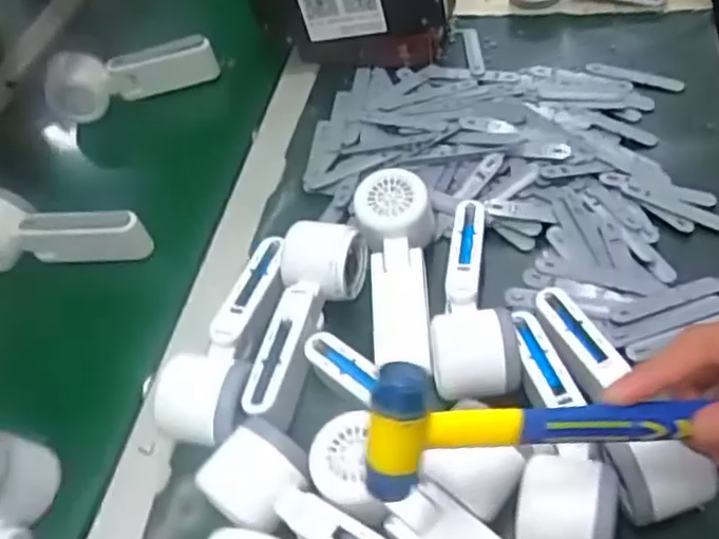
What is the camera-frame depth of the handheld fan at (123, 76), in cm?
74.3
